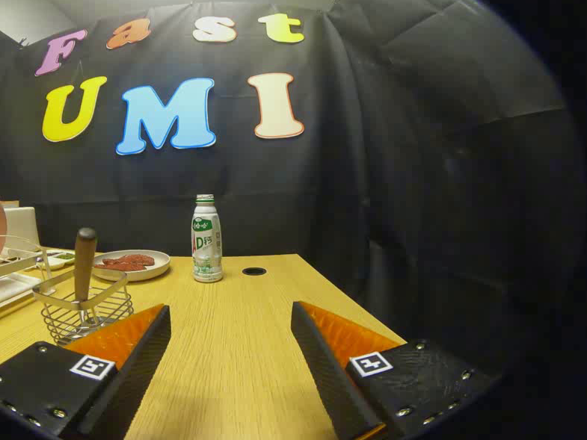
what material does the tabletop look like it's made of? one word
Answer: wood
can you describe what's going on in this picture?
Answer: a gripper with two orange and black fingers is reaching out over a light wooden table. there's a white and green bottle toward the back, with a plate of reddish food and a wire basket holding something with a wooden handle on the left. behind it all hangs a black sheet with colorful letters spelling 'fast umi'.
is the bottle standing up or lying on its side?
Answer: standing upright
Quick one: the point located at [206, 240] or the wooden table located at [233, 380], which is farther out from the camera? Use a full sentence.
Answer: In terms of distance to the camera, between the wooden table located at [233, 380] and the point located at [206, 240] the larger belongs to the point located at [206, 240].
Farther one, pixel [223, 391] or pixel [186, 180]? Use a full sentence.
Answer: Of pixel [223, 391] and pixel [186, 180], the one farther from the camera is pixel [186, 180].
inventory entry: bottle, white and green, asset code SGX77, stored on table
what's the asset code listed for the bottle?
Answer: the bottle's asset code is SGX77.
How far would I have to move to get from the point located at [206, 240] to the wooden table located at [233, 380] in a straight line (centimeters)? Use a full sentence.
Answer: Going straight from the point located at [206, 240] to the wooden table located at [233, 380] covers 32.4 cm.
